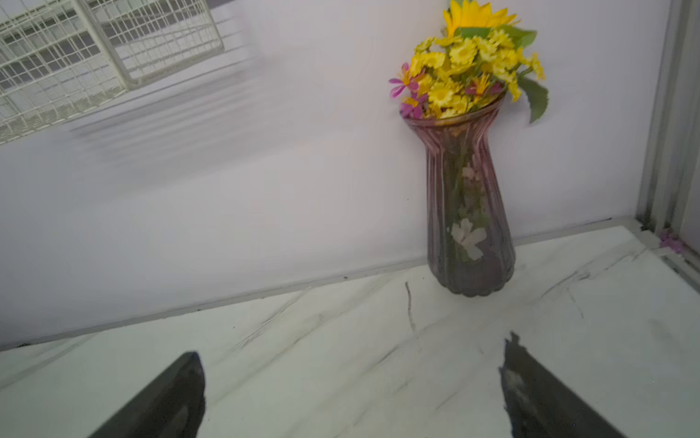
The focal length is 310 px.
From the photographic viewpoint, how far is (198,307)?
524mm

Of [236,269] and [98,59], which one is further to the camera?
[236,269]

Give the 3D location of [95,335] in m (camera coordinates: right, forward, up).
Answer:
(-0.430, 0.542, -0.180)

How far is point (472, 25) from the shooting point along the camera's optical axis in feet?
0.85

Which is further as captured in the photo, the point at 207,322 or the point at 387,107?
the point at 207,322

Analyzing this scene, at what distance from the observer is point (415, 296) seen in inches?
16.07

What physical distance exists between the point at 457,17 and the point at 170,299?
56.8cm

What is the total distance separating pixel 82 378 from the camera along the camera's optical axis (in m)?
0.47

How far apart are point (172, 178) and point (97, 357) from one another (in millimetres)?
302

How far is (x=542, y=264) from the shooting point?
387 millimetres

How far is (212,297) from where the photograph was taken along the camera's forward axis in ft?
1.75

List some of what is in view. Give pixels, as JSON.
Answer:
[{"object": "white wire basket", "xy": [29, 28]}]

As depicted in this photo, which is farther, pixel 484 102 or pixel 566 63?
pixel 566 63

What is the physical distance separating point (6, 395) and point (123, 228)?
29.8cm

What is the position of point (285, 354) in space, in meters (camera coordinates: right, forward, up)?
(-0.080, 0.401, -0.154)

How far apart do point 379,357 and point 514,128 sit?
11.47 inches

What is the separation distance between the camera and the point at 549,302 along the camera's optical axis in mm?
349

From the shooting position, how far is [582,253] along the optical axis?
1.257 feet
